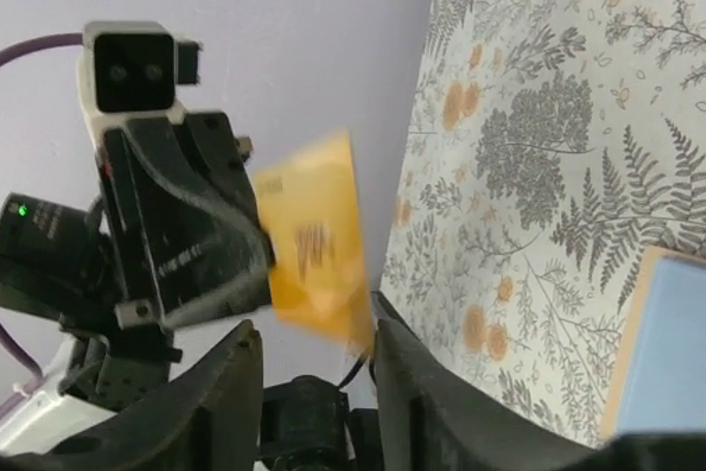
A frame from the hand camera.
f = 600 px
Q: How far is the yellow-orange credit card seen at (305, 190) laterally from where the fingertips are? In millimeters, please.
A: left: 5
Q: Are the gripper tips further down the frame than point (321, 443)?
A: No.
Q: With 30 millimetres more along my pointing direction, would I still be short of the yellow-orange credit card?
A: Yes.
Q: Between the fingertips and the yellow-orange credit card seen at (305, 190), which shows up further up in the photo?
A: The yellow-orange credit card seen at (305, 190).
